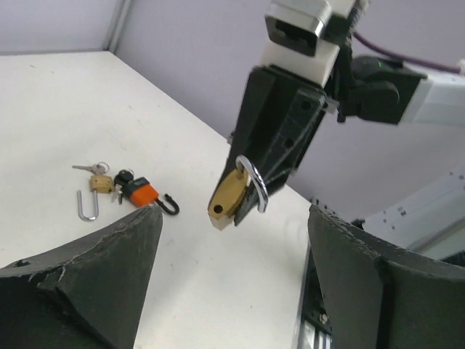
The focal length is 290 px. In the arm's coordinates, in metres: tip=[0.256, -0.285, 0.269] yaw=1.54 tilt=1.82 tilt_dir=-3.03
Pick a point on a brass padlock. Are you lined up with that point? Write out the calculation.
Brass padlock: at (102, 185)
Going straight down, the gripper lands: below the image
Error right in the image: about -0.098 m
Error up in the image: about 0.228 m
Image right, in the arm's axes = (cos(yaw), sin(yaw)) = (cos(1.54), sin(1.54)) = (0.031, 1.000)
Image up, in the arm's axes = (-sin(yaw), cos(yaw)) = (-1.000, 0.031)
Move = error right * image right + error up * image up = -0.098 * (0.031, 1.000) + 0.228 * (-1.000, 0.031) = (-0.231, -0.091) m
New position = tip + move = (0.256, -0.285) + (-0.231, -0.091) = (0.025, -0.376) m
Distance to move = sqrt((-0.231)^2 + (-0.091)^2) = 0.248 m
Lined up (within 0.02 m)? 0.248 >= 0.02, so no
